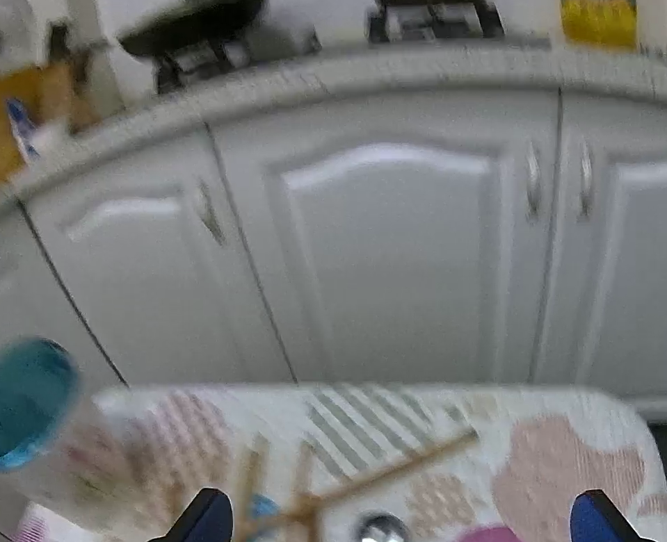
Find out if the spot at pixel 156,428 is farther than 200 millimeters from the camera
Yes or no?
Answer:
yes
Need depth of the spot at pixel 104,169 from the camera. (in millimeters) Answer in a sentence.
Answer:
The camera sees the spot at pixel 104,169 at a depth of 613 millimeters.
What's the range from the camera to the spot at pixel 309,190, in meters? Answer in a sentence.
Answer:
The distance from the camera to the spot at pixel 309,190 is 0.587 meters.
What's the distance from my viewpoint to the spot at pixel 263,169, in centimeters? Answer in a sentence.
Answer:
The camera is separated from the spot at pixel 263,169 by 58.2 centimeters.
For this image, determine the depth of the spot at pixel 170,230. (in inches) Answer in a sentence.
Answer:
The estimated depth of the spot at pixel 170,230 from the camera is 26.1 inches.
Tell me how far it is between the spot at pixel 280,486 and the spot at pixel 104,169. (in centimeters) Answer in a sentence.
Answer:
The direct distance between the spot at pixel 280,486 and the spot at pixel 104,169 works out to 56.8 centimeters.
